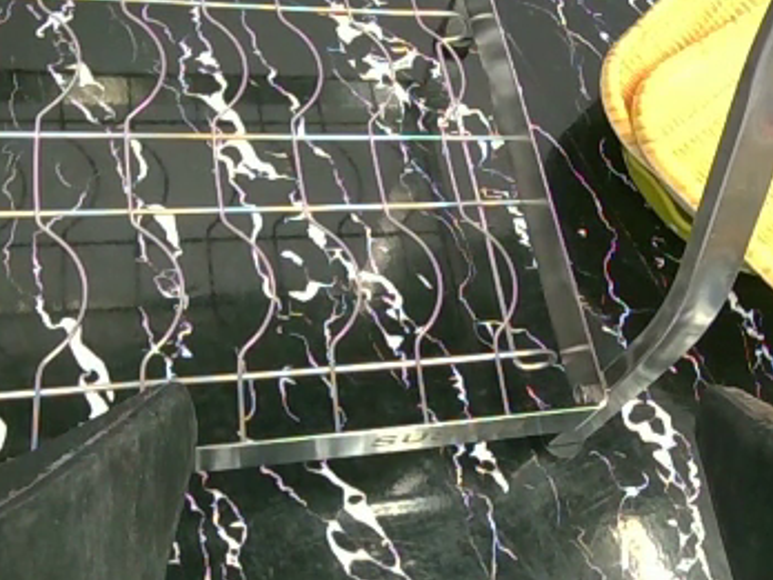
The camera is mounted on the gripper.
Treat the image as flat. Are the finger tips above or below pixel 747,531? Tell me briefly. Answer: The finger tips appear above pixel 747,531 in the image.
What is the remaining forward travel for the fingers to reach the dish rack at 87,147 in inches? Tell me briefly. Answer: It's 10.2 inches.
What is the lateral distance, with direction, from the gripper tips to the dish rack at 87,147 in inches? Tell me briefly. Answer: About 7.5 inches to the left, I think.
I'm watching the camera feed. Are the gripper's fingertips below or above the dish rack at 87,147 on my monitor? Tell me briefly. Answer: In the 2D image, the gripper's fingertips are below the dish rack at 87,147.
